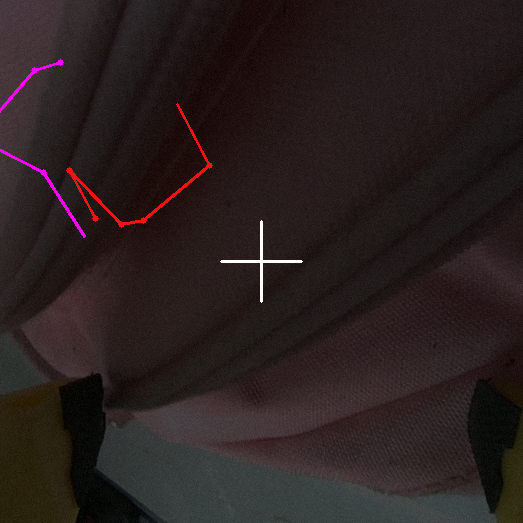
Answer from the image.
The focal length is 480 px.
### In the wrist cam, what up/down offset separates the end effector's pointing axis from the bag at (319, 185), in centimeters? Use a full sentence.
The gripper's vertical error to the bag at (319, 185), expressed in its own frame, is 4.6 centimetres up.

